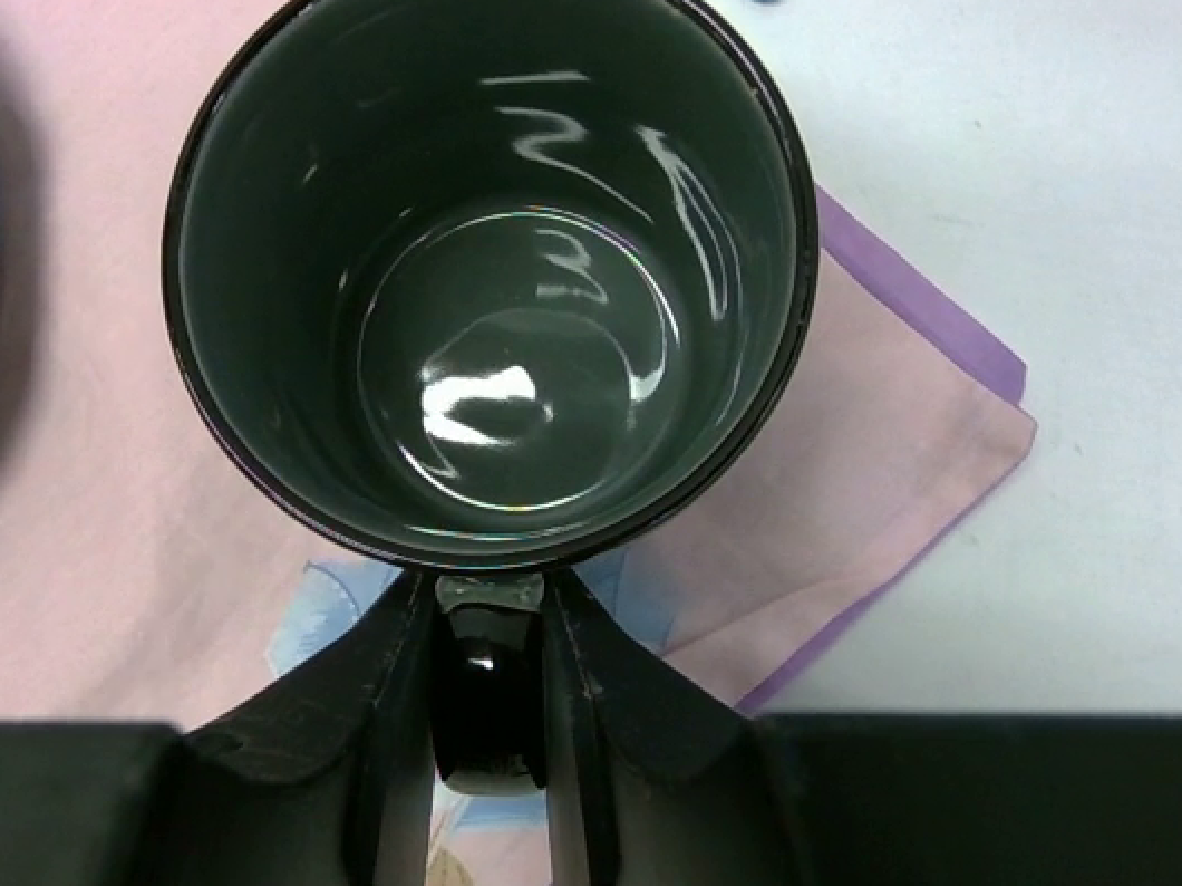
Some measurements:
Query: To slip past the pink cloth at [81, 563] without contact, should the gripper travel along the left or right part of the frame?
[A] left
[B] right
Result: B
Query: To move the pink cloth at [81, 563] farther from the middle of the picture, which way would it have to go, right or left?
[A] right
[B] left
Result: B
